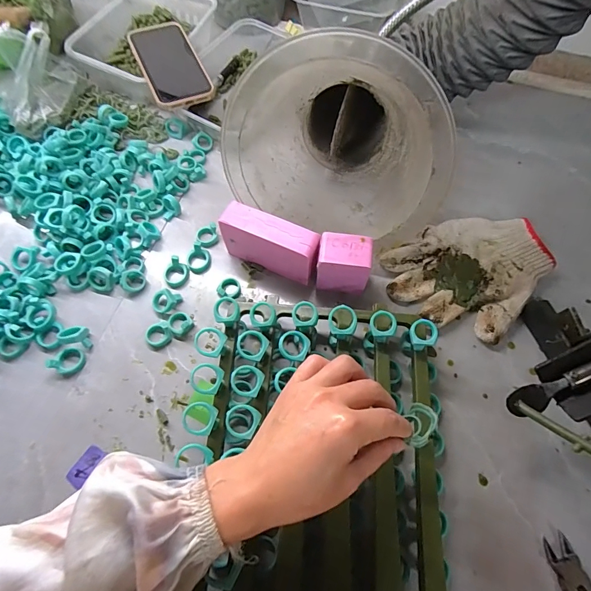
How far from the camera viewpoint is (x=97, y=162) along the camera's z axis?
0.48 meters

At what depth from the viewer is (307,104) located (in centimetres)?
41.0

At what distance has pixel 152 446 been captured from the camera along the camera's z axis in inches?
14.11

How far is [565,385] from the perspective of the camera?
1.050ft

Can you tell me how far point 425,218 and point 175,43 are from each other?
0.47 meters

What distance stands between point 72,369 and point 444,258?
43.1cm

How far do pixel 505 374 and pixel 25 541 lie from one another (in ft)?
1.39

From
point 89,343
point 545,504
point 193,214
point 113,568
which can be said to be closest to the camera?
point 113,568

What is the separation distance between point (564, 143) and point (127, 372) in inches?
26.00

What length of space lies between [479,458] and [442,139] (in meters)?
0.30

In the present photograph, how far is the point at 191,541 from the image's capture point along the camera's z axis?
0.22 m

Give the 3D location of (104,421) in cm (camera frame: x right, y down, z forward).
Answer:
(-19.0, 12.5, 36.9)

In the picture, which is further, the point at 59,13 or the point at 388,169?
the point at 59,13

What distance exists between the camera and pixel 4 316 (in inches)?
15.43

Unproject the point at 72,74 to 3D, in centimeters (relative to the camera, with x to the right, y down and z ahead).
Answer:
(-30.9, -30.7, 51.3)

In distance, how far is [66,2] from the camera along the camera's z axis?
0.55 m

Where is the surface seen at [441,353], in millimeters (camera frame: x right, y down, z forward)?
(158, 63, 401)

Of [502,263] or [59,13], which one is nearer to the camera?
[502,263]

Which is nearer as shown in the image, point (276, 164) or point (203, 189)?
point (276, 164)

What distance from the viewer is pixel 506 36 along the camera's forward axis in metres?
0.40

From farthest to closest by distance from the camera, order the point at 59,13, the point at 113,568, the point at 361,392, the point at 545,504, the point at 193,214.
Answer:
the point at 59,13, the point at 193,214, the point at 545,504, the point at 361,392, the point at 113,568

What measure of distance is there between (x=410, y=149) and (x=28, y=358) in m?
0.46

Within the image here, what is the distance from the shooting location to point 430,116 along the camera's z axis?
31.0 centimetres
